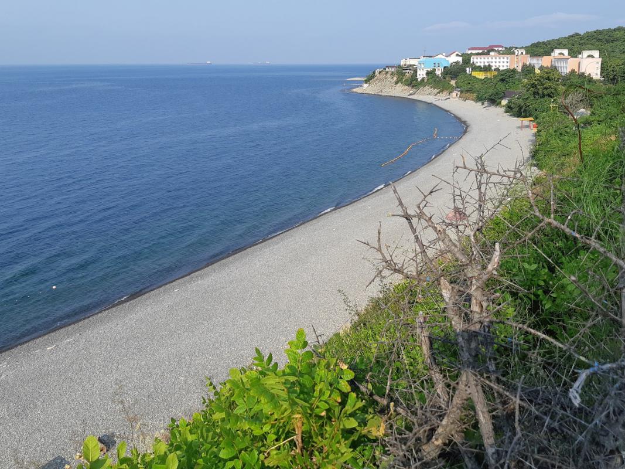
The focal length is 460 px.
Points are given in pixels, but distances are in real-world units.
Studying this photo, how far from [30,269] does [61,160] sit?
24.9 meters

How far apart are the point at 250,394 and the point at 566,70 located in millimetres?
89878

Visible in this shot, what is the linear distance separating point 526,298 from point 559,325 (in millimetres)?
439

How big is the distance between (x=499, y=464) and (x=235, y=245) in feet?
75.9

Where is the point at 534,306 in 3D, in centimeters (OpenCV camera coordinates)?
(245, 79, 500)

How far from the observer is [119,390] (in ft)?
43.6

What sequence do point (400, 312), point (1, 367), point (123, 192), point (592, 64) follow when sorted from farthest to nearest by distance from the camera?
point (592, 64)
point (123, 192)
point (1, 367)
point (400, 312)

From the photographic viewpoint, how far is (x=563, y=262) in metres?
4.99

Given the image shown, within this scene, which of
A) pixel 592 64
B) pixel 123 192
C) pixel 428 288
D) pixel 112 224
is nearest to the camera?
pixel 428 288

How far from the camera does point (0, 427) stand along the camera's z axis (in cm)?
1261

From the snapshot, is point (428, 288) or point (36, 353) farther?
point (36, 353)

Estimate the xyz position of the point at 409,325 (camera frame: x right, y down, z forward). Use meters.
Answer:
(0.68, 0.64, 3.24)

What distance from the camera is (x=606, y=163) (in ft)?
13.7

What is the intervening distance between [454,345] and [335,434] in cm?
89

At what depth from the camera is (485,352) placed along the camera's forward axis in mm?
2463

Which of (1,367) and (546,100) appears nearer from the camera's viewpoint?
(1,367)

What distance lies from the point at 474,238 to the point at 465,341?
0.62m

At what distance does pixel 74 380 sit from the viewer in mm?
14198

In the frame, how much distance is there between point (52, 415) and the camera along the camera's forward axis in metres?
12.7

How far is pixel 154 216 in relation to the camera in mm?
28603

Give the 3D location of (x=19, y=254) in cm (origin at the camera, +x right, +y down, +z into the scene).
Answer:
(-1463, 98, 2398)

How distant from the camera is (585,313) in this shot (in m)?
3.82
